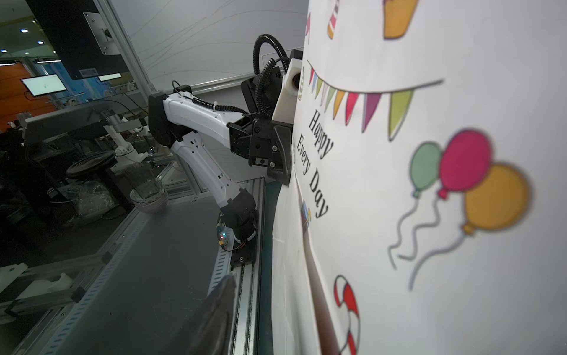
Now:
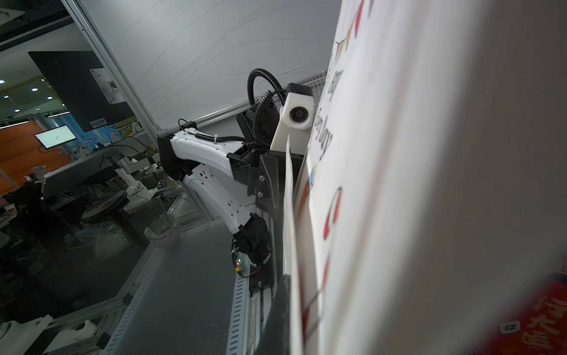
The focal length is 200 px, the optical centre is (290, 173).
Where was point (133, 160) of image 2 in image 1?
[124, 119]
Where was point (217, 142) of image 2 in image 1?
[216, 110]
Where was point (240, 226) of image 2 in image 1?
[229, 200]
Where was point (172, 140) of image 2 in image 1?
[165, 101]
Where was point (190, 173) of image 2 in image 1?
[181, 139]
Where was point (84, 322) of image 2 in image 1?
[59, 274]
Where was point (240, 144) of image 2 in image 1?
[240, 115]
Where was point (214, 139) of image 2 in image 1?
[213, 107]
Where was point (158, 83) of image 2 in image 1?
[156, 39]
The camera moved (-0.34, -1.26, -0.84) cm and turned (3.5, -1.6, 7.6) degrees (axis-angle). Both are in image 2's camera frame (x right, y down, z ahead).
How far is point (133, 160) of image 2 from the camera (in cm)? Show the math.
Match in image 1: (124, 119)
Lens distortion: small
Without the rotation = (124, 119) rotated by (-3.5, 1.6, -7.6) degrees = (130, 154)
Disparity in y = 154 - 160 = -6 px, too small to triangulate
Depth ≈ 85.7 cm
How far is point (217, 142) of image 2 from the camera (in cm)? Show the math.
Match in image 1: (216, 110)
Lens distortion: small
Without the rotation = (216, 110) rotated by (-3.5, 1.6, -7.6) degrees = (217, 133)
Disparity in y = 133 - 142 = -9 px, too small to triangulate
Depth ≈ 40.9 cm
